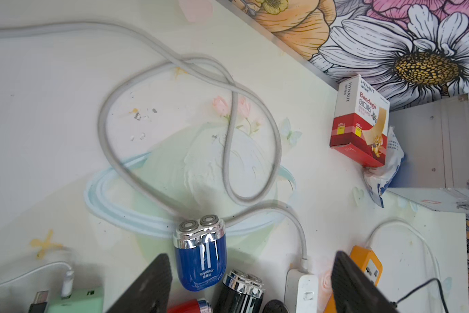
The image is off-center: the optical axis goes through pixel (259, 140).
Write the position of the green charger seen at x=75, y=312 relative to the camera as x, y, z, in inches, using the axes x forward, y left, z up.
(7.7, 6.0, -5.5)
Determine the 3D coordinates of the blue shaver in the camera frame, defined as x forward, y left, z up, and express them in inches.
(9.5, 2.2, -4.3)
